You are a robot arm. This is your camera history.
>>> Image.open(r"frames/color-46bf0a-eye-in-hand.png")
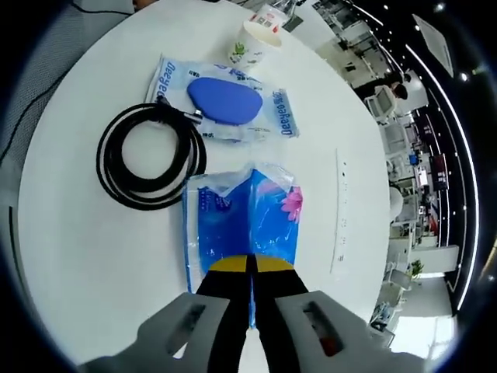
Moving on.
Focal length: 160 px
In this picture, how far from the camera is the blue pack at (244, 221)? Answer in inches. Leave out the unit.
4.7
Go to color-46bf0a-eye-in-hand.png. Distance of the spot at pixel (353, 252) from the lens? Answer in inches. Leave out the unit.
13.4
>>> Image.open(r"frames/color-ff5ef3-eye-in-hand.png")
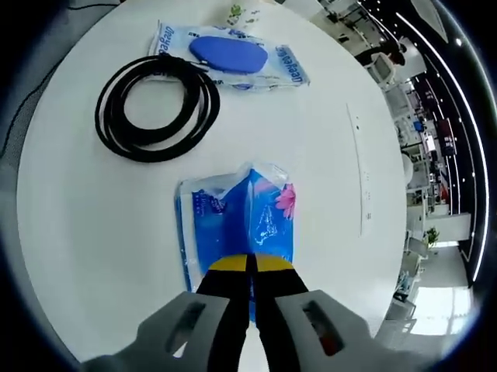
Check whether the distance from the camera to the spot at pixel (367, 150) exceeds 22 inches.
No
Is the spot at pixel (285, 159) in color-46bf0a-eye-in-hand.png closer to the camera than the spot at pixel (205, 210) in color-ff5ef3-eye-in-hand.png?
No
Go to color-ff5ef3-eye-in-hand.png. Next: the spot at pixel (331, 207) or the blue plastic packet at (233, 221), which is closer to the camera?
blue plastic packet at (233, 221)
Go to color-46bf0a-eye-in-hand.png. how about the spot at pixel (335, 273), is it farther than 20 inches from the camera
No
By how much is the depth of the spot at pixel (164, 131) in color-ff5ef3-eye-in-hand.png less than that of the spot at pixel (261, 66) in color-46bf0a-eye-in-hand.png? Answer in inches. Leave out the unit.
5.6
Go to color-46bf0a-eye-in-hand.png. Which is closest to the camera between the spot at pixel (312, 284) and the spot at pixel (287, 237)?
spot at pixel (287, 237)
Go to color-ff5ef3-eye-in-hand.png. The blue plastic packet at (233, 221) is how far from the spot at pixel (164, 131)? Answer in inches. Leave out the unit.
3.9
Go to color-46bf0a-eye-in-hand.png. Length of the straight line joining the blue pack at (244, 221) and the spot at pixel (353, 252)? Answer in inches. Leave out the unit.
14.9
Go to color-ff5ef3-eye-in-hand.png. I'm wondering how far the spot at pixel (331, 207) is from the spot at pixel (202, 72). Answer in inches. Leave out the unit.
9.4
